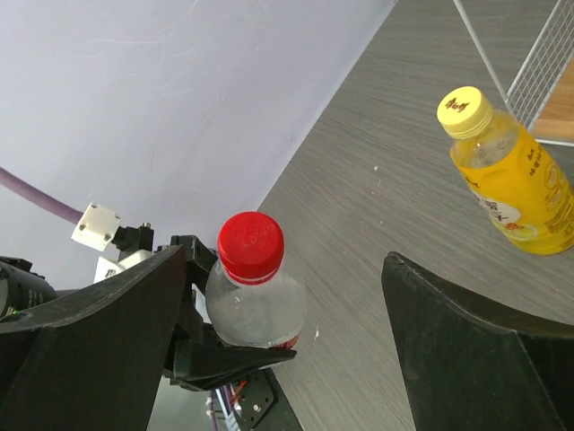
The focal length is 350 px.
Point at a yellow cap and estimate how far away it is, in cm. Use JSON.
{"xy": [465, 111], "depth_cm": 22.2}
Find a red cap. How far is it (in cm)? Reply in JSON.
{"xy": [249, 241], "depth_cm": 16.1}
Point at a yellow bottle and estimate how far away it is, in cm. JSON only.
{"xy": [515, 180], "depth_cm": 25.3}
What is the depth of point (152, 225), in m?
0.74
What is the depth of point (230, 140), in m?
0.73
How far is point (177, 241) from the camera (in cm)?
24.7
